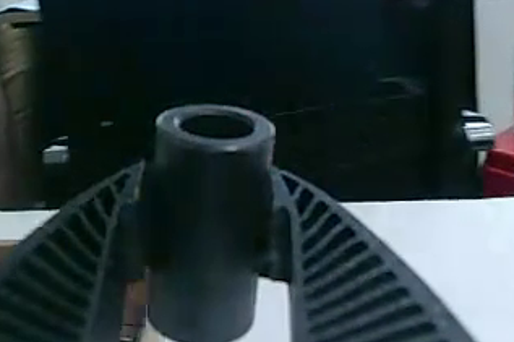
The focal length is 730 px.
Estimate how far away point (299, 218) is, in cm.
11.3
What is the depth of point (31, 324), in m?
0.09
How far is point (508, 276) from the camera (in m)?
0.32
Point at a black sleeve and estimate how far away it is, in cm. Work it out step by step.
Position in the image: (211, 226)
Opposite edges: (141, 225), (274, 225)
Apparent span = 274 - 141 = 133 px
Actual span ~ 2.2 cm
Depth = focal length * actual span / apparent span = 730 * 2.2 / 133 = 12.1 cm
